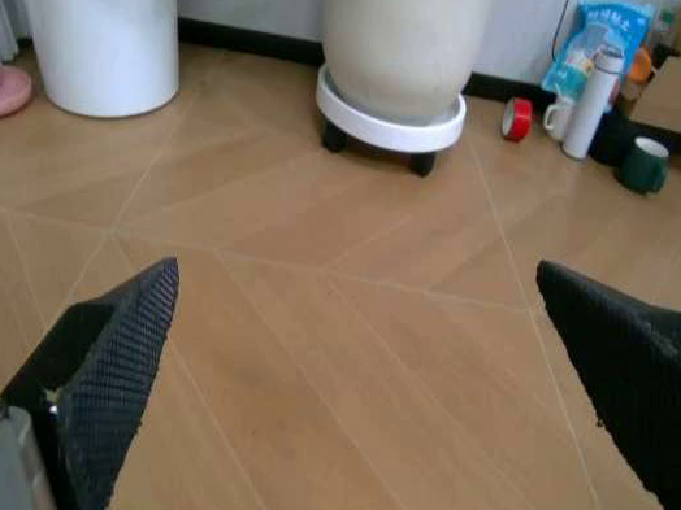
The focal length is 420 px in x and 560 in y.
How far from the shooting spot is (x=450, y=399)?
0.665 metres

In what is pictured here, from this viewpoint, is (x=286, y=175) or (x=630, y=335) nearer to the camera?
(x=630, y=335)

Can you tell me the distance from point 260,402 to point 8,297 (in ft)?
1.435

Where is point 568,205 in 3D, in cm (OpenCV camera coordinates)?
(58.6, -9.5, 111.7)

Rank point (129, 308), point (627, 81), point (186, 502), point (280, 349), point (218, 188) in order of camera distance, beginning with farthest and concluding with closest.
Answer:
point (627, 81), point (218, 188), point (280, 349), point (186, 502), point (129, 308)

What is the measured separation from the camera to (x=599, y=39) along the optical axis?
130.3cm

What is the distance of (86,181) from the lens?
86.1 centimetres

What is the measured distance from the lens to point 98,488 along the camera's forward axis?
0.075 m

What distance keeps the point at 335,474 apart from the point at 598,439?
1.368ft

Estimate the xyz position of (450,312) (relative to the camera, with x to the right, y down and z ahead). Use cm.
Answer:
(20.2, 8.0, 79.1)

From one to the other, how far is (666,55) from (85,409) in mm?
1641

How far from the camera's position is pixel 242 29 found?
1440 millimetres

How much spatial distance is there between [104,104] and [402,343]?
85.6 cm

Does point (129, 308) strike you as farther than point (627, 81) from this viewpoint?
No

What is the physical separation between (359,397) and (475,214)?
0.532 m

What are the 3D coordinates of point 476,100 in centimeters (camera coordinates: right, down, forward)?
(46.6, -40.1, 148.4)

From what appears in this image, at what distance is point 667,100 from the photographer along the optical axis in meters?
1.198

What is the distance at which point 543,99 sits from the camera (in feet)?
4.911

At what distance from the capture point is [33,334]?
603mm

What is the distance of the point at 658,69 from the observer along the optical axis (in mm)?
1281

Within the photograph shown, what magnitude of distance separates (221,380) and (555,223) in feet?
2.768

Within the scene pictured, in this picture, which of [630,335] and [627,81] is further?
[627,81]

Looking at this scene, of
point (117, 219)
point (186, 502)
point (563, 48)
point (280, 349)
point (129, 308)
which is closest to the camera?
point (129, 308)
